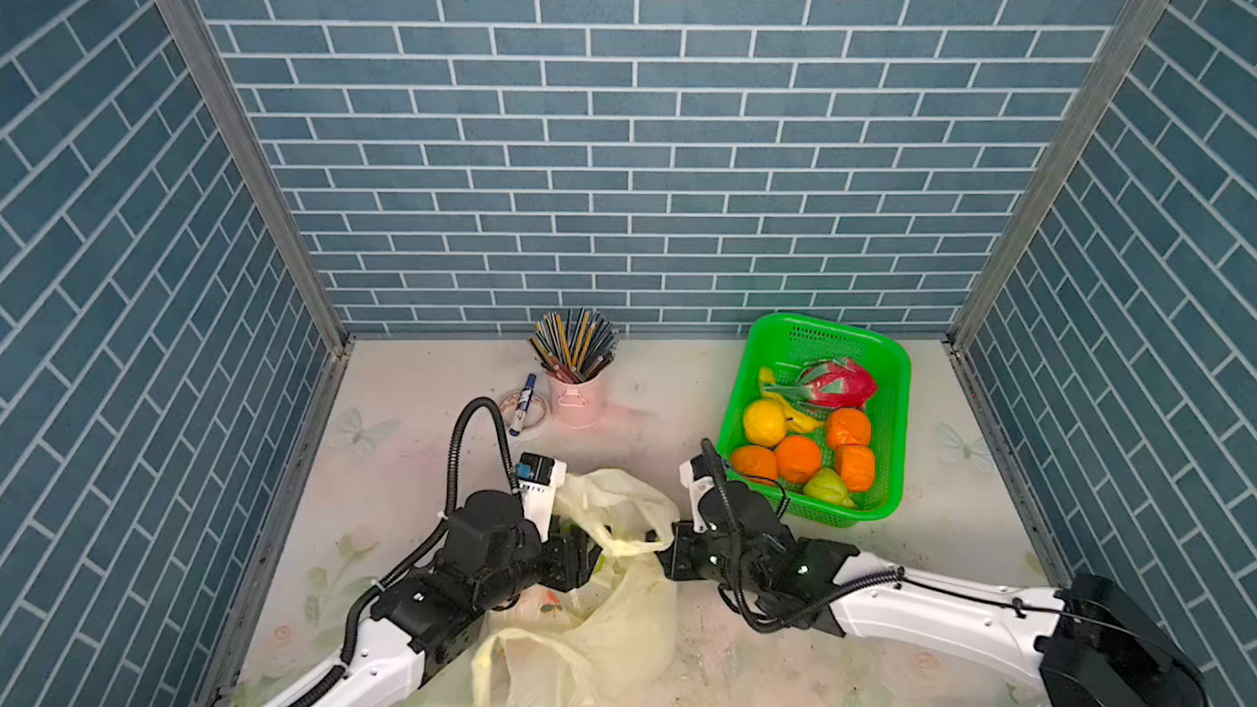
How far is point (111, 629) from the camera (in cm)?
71.7
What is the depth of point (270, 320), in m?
1.056
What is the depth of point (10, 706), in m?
0.596
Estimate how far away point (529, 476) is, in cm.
70.8
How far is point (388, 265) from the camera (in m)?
1.150
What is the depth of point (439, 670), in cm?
59.5
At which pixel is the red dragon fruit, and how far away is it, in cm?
(831, 383), 106.5 cm
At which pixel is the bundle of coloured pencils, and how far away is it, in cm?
(575, 346), 105.6 cm
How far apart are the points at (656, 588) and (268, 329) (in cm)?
74.4
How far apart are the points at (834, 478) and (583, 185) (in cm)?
58.8
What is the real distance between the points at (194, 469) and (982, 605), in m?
0.909
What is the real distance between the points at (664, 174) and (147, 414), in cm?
75.8
